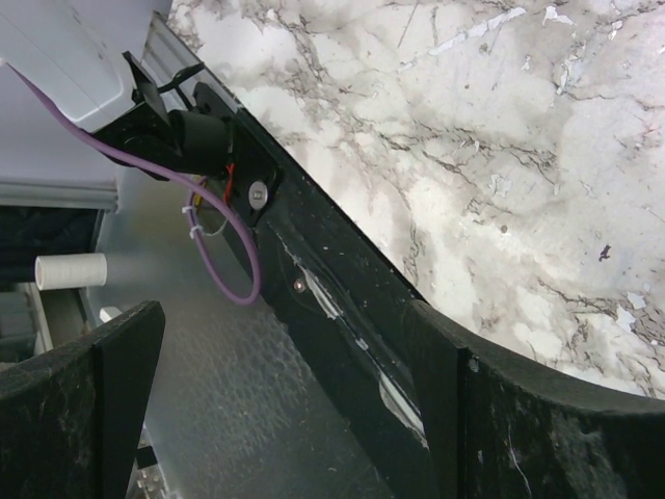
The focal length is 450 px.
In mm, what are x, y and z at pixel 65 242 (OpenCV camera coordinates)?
(-486, -12, 785)

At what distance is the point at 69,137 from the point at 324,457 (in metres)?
0.593

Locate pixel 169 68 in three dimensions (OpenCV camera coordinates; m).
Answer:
(-0.218, -0.243, 0.588)

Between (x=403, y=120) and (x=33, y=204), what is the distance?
61.7 cm

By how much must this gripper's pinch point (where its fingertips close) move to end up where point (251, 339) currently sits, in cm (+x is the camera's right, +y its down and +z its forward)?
(-6.5, 7.3, 30.9)

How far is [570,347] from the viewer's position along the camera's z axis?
0.246 meters

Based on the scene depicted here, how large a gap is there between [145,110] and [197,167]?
89mm

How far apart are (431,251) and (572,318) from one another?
9.3cm

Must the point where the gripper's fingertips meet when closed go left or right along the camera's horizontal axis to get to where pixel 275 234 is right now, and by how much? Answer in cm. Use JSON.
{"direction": "left", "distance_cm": 3.6}

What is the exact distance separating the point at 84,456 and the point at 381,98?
0.993 ft

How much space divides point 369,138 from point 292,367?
213mm

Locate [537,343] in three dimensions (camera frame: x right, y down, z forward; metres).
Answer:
(0.114, 0.053, 0.259)

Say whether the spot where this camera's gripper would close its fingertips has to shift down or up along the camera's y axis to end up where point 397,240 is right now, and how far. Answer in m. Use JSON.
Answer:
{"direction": "up", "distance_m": 0.026}

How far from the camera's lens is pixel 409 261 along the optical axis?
1.046 ft

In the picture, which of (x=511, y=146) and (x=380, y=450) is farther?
(x=380, y=450)

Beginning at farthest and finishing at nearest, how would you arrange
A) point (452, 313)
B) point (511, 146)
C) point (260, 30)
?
1. point (260, 30)
2. point (452, 313)
3. point (511, 146)

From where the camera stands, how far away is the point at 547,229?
0.835ft

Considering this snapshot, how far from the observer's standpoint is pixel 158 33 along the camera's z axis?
613 millimetres

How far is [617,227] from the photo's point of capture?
231 mm

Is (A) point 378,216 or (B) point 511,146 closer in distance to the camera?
(B) point 511,146

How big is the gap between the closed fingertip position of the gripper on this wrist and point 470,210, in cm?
17.7

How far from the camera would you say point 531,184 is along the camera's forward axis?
0.854 ft

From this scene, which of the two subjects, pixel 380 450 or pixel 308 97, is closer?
pixel 380 450

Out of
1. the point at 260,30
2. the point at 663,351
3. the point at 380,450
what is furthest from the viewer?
the point at 260,30

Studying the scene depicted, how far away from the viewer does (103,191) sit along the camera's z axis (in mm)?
726

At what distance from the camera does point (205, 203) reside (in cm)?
52.1

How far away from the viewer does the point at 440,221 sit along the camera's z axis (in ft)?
0.989
